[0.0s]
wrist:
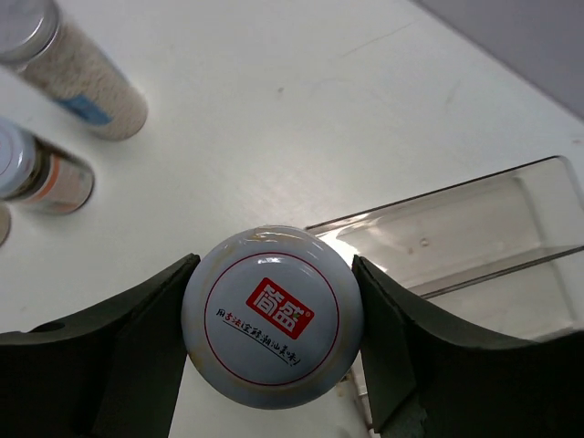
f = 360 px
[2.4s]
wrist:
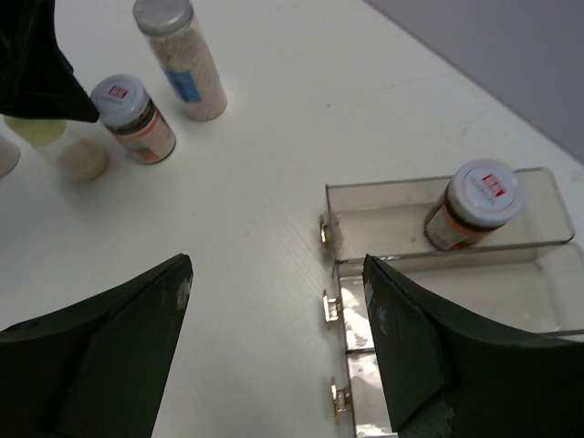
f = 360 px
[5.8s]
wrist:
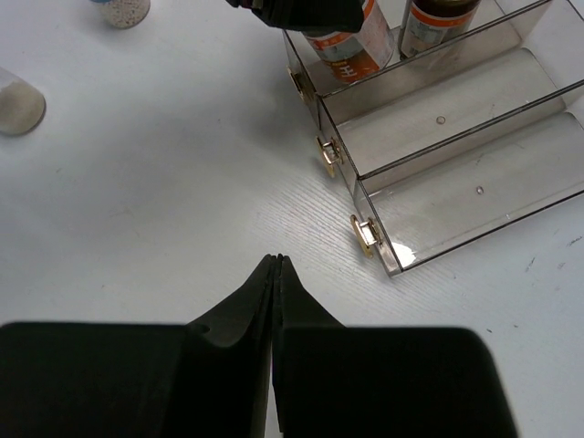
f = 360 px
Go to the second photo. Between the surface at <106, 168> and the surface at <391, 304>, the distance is 45.7cm.
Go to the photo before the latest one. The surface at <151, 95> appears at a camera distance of 50.2cm.
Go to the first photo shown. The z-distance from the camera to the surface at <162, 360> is 10.2cm.
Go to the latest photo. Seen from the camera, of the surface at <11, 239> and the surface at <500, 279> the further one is the surface at <11, 239>.
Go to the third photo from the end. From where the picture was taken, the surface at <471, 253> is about 34.4cm away.
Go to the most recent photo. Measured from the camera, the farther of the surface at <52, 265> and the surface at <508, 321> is the surface at <52, 265>.
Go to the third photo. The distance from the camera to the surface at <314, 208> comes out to 34.6cm.
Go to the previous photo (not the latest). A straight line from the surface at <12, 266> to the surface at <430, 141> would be 53.1cm long.
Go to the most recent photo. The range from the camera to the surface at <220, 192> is 36.2cm.
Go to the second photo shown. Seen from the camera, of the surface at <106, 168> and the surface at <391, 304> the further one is the surface at <106, 168>.
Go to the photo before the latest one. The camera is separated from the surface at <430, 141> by 44.2cm.
